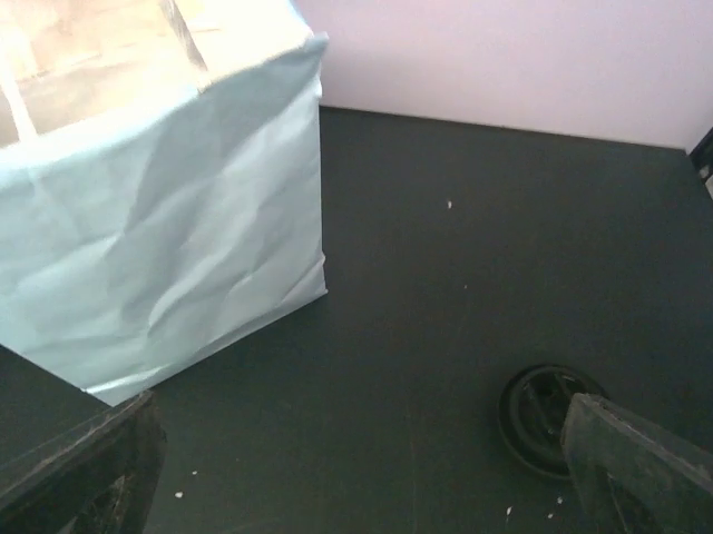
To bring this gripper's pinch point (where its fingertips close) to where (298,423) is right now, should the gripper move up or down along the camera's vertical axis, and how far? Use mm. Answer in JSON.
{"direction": "down", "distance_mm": 93}

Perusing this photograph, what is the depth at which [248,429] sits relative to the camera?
35.0cm

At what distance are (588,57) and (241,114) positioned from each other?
19.17 inches

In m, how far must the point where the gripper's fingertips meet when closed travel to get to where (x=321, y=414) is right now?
0.279

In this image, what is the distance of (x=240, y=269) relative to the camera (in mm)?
310

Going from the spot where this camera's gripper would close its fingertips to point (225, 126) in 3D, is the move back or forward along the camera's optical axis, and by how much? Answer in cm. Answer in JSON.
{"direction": "forward", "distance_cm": 11.9}

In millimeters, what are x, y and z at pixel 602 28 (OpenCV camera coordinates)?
(284, -273, 489)

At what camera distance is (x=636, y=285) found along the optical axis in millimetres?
441

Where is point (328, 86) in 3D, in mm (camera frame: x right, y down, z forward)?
(-33, -250, 595)

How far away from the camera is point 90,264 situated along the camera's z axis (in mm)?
224

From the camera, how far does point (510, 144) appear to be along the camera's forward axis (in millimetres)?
564

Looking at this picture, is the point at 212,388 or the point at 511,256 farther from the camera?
the point at 511,256

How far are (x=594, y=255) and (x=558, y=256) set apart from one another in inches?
1.57

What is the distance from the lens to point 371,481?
0.331 meters

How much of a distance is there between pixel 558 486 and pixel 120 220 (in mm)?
354

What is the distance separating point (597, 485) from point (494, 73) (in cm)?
56.5

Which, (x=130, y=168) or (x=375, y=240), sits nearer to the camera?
(x=130, y=168)

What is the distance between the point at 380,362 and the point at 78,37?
1.026ft

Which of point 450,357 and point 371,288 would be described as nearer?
point 450,357

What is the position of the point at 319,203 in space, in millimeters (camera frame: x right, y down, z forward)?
(-24, -47, 315)

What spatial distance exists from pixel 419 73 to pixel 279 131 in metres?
0.391

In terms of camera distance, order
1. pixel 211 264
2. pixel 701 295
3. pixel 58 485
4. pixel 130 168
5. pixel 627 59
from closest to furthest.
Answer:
pixel 58 485 < pixel 130 168 < pixel 211 264 < pixel 701 295 < pixel 627 59

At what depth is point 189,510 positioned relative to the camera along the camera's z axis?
12.45 inches

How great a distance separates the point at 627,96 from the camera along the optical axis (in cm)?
55.0

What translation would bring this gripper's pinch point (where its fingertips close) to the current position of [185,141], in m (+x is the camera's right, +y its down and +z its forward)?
(-0.081, -0.093, 0.110)

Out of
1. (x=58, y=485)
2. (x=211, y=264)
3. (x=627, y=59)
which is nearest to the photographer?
(x=58, y=485)

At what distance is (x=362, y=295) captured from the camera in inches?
16.77
